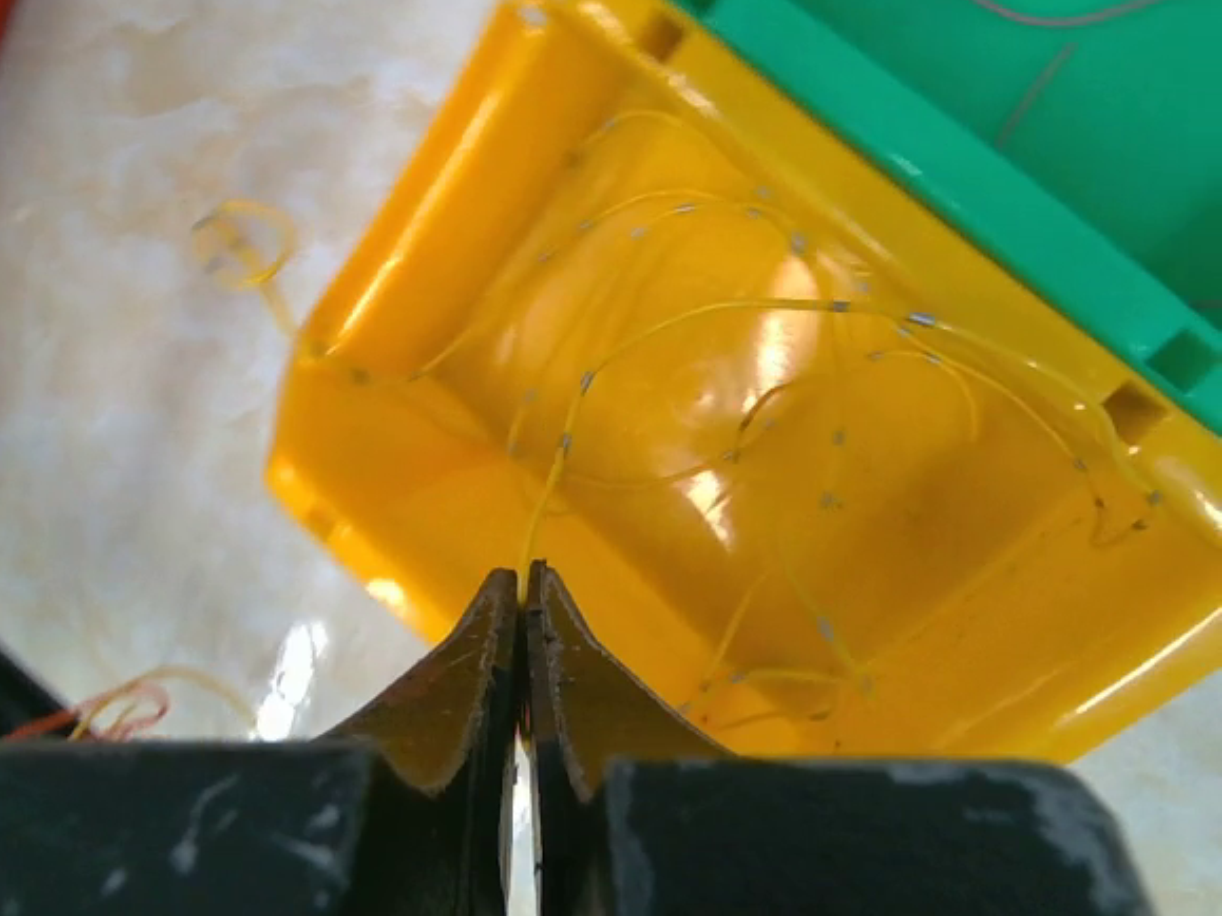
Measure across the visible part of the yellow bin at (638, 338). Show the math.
True size ≈ 17.5 cm
Opposite edges: (392, 196), (1088, 749)
Size in the image = sqrt((1088 - 392)^2 + (749 - 196)^2) = 889 px
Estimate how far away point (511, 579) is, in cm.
13.6
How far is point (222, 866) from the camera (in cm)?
3.1
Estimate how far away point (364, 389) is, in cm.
21.0
